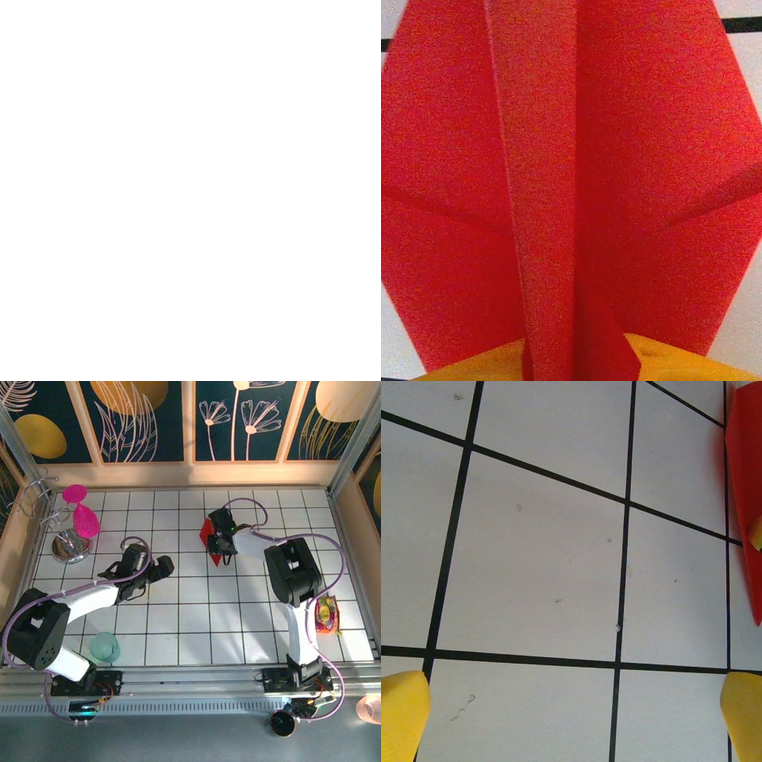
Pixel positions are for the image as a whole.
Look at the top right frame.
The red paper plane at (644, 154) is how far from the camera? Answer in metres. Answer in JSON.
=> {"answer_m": 0.092}
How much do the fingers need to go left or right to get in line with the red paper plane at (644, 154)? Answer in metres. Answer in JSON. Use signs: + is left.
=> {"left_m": -0.017}
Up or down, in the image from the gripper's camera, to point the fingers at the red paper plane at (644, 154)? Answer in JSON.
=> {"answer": "up"}
